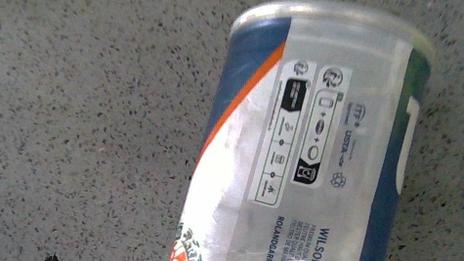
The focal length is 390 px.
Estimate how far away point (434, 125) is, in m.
0.17
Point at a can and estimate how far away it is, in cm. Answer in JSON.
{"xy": [302, 238], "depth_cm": 11.4}
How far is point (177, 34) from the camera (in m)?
0.21
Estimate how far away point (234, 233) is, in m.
0.12
